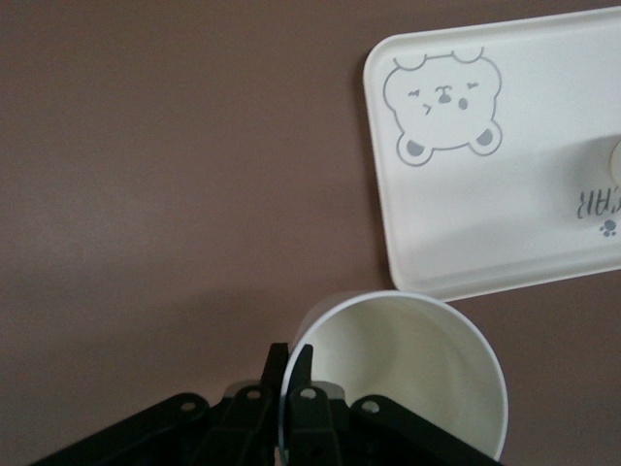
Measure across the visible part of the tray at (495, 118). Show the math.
Physical size ≈ 22.3 cm
Edge pixels: (489, 24), (523, 285)
Size in the image = √((523 − 489)² + (285 − 24)²) = 263 px
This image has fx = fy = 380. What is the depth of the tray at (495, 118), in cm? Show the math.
Distance from the camera = focal length × physical size / size in the image = 380 × 22.3 / 263 = 32.2 cm
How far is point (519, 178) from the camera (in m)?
0.324
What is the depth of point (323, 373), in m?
0.203
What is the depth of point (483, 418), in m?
0.150
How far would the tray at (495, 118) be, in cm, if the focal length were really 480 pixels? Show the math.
Distance from the camera = focal length × physical size / size in the image = 480 × 22.3 / 263 = 40.7 cm
